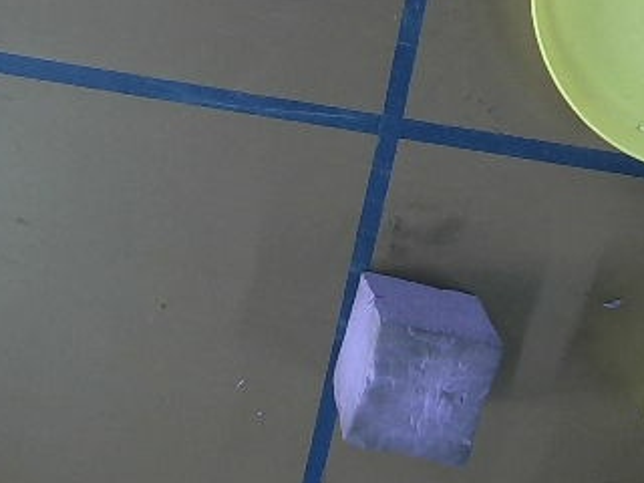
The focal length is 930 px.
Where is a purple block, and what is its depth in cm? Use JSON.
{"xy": [419, 359], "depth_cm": 40.9}
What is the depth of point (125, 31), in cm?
42.9
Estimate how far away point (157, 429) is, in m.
0.49
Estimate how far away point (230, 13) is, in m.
0.43
